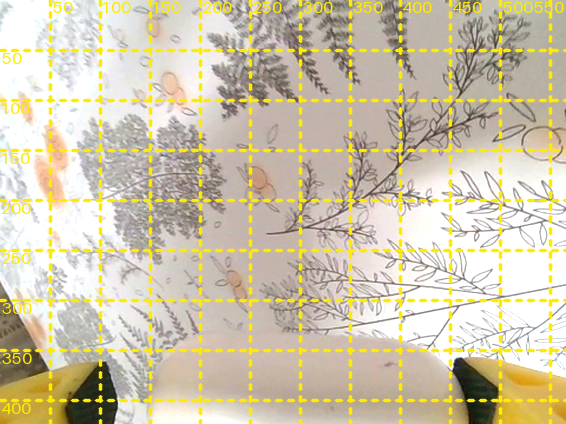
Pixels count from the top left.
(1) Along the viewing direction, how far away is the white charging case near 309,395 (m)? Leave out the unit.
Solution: 0.077
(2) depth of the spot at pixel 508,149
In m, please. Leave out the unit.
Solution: 0.124
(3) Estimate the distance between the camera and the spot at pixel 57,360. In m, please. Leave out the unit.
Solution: 0.501
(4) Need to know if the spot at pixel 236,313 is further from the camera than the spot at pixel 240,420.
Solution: Yep.
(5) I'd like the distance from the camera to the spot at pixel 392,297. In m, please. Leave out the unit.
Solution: 0.168
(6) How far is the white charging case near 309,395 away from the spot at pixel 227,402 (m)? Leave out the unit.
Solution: 0.014
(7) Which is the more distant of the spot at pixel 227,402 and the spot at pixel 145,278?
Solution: spot at pixel 145,278
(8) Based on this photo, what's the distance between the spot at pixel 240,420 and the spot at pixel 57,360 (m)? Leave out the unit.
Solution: 0.504
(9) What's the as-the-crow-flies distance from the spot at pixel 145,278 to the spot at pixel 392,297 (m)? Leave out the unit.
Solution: 0.175
